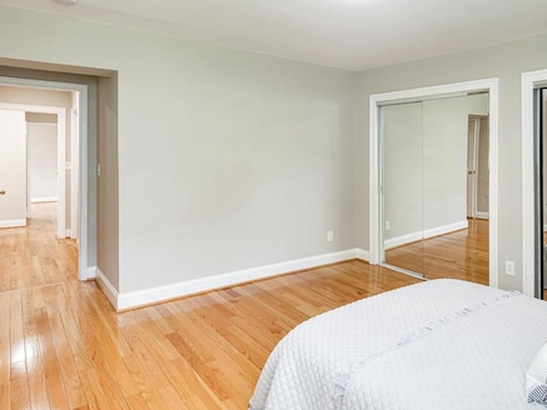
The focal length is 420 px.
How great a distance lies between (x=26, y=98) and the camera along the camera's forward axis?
7.04 m

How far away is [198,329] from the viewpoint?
10.8 feet

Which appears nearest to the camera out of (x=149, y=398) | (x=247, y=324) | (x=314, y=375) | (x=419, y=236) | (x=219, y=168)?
(x=314, y=375)

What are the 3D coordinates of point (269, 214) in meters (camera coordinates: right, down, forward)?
(-0.02, 0.11, 4.58)

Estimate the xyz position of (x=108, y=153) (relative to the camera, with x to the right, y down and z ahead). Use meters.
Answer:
(-1.49, -0.47, 4.07)

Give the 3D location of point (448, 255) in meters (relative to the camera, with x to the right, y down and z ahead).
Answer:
(2.04, 0.59, 4.61)

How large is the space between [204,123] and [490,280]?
10.2 ft

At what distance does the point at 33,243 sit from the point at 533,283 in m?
6.81

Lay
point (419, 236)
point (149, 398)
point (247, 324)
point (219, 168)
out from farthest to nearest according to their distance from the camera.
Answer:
point (419, 236)
point (219, 168)
point (247, 324)
point (149, 398)

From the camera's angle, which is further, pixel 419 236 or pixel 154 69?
pixel 419 236

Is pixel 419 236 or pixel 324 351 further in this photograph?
pixel 419 236

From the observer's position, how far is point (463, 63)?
154 inches

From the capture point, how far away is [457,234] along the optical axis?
4.63 m

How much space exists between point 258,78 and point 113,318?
2.66 metres

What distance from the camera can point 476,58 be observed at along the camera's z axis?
3.80 metres

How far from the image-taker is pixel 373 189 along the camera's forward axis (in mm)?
5032

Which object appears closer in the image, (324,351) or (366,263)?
(324,351)

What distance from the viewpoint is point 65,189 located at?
6857 mm

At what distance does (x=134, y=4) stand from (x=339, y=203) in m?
3.05

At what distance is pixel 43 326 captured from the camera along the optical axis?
347 cm

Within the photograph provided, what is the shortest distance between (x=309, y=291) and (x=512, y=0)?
2928mm

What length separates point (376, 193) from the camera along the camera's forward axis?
16.5ft

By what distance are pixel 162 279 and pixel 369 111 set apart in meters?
3.03
